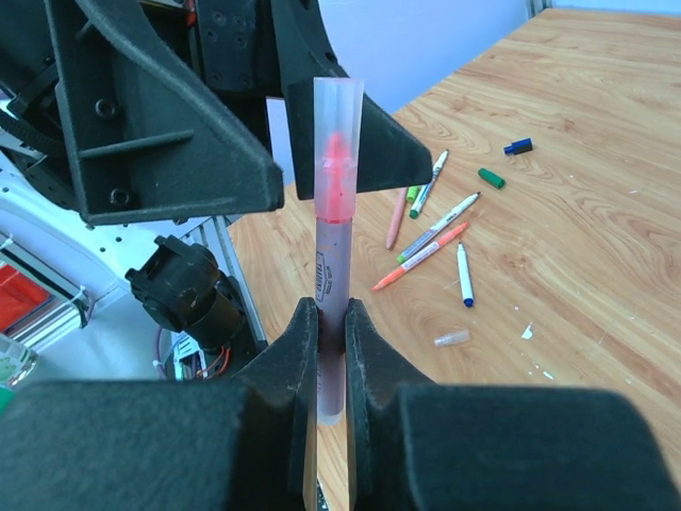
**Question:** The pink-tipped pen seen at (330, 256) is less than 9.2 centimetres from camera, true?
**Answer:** No.

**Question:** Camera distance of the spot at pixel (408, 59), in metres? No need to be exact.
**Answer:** 0.76

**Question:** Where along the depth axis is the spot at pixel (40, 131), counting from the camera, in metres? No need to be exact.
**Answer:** 0.23

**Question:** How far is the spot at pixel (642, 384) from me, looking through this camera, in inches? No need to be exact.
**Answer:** 12

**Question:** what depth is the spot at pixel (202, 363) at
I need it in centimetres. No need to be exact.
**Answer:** 52

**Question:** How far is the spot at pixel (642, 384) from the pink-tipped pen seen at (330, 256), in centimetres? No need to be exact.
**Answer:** 30

